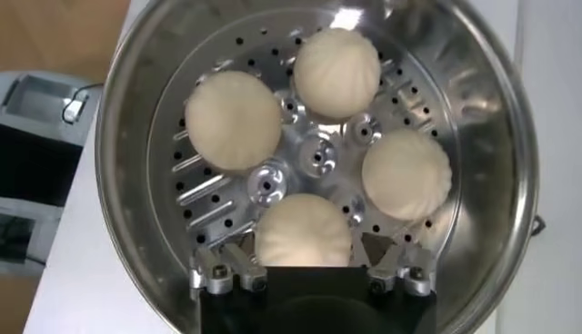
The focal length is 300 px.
required jaw opening for the round bun at <233, 111>: 7.1 cm
